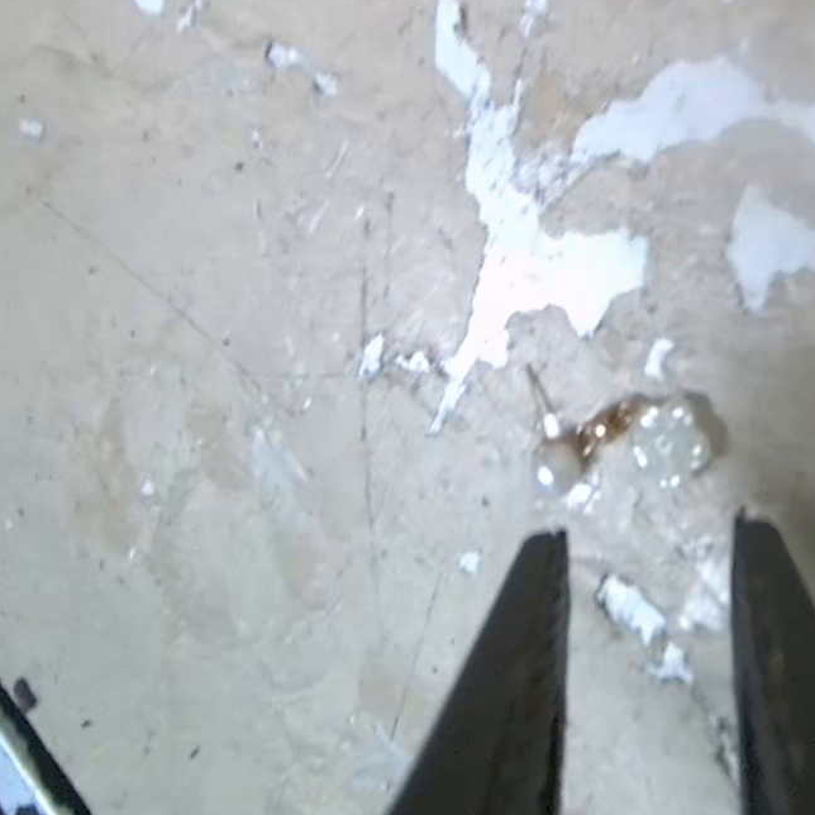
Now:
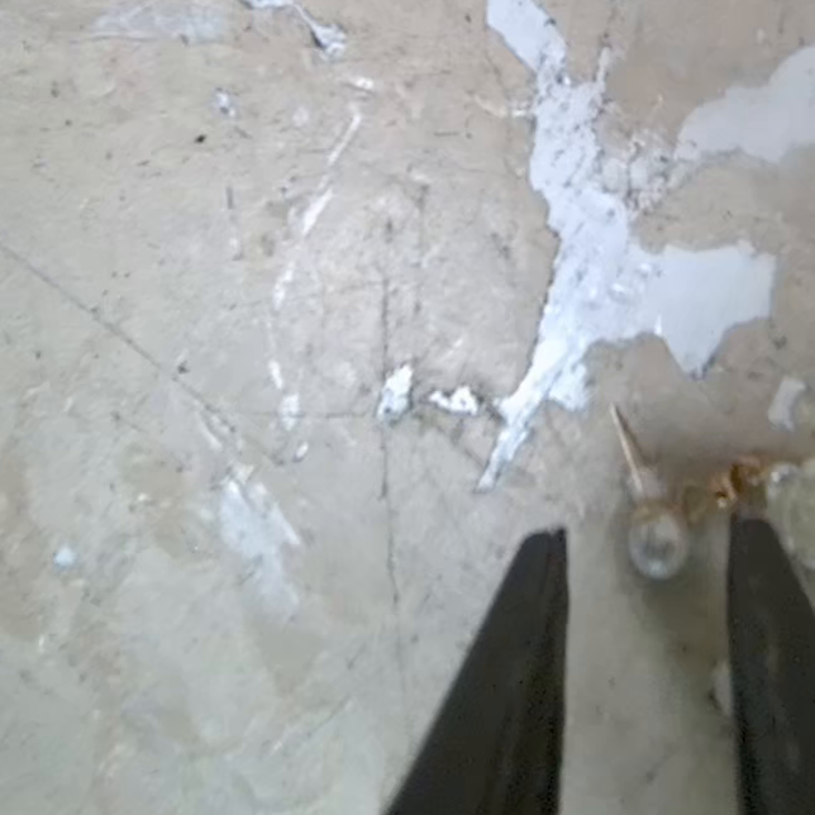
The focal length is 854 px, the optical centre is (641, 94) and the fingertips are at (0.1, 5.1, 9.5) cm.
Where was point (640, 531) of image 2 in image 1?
[546, 465]
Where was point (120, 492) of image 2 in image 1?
[185, 438]
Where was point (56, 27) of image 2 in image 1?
[147, 89]
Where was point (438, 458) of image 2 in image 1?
[401, 409]
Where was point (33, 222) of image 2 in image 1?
[131, 234]
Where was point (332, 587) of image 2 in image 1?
[326, 512]
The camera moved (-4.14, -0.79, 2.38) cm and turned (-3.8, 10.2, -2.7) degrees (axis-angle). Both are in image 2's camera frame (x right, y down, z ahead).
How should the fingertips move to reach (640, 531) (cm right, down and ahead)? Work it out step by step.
In image 1: (546, 465)
Lens distortion: small
With the camera's turn undone = (546, 465) rotated by (3.8, -10.2, 2.7) degrees = (375, 403)
Disparity in x = 375 - 640 = -265 px
Pixels from centre = 375 - 641 = -266 px
Depth = (focal length * move right - pixels from centre * move ahead) / disparity = (854 * (-4.14) - (-266) * 2.38) / (-265) = (-3535.56 - (-633.08)) / (-265) = -2902.48 / (-265) = 11.0 cm
Right of the camera: about 0.0 cm
Down from the camera: about 5.2 cm
From the fingertips = (right, down, depth) - fingertips = (0.0, 5.2, 11.0) - (0.1, 5.1, 9.5) = (-0.1, 0.1, 1.5) cm
Between the fingers? maybe
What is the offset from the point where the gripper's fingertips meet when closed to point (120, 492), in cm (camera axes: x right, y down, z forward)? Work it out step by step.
In image 1: (185, 438)
Lens distortion: small
With the camera's turn undone = (185, 438) rotated by (3.8, -10.2, 2.7) degrees = (-35, 384)
Disparity in x = -35 - 120 = -155 px
Pixels from centre = -35 - 641 = -676 px
Depth = (focal length * move right - pixels from centre * move ahead) / disparity = (854 * (-4.14) - (-676) * 2.38) / (-155) = (-3535.56 - (-1608.88)) / (-155) = -1926.68 / (-155) = 12.4 cm
Right of the camera: about -7.5 cm
Down from the camera: about 5.4 cm
From the fingertips = (right, down, depth) - fingertips = (-7.5, 5.4, 12.4) - (0.1, 5.1, 9.5) = (-7.6, 0.3, 2.9) cm
Between the fingers? no
